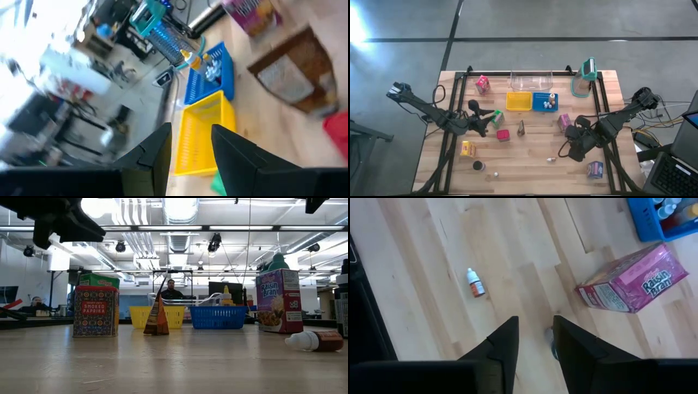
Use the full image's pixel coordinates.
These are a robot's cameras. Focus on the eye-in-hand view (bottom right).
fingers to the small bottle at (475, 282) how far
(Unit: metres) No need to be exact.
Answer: I estimate 0.20 m.
